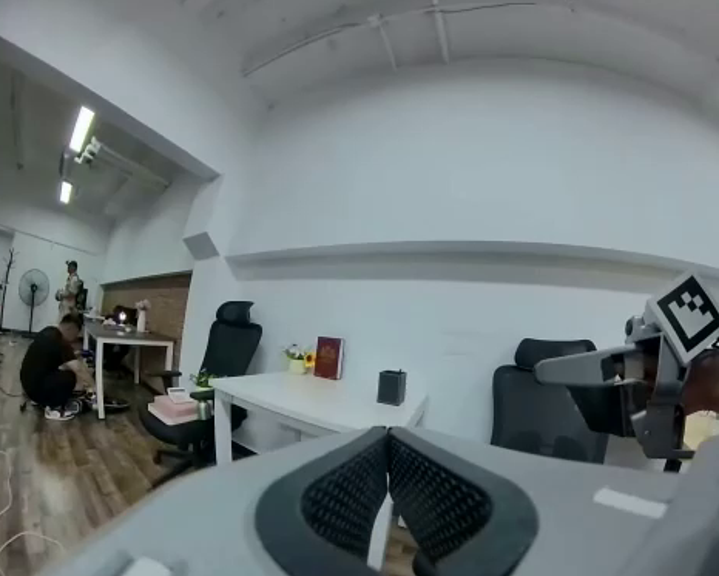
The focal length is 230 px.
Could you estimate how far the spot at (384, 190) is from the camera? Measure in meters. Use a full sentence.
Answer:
The z-distance from the camera to the spot at (384, 190) is 1.25 m.
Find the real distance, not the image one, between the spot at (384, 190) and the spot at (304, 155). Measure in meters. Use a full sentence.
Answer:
A straight line from the spot at (384, 190) to the spot at (304, 155) would be 0.78 m long.
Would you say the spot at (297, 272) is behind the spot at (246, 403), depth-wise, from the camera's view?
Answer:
Yes
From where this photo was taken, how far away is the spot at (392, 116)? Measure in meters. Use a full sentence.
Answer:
In this image, the depth of the spot at (392, 116) is roughly 1.39 m.
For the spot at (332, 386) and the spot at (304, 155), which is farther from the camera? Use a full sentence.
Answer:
Between the spot at (332, 386) and the spot at (304, 155), the greater distance from the camera belongs to the spot at (304, 155).
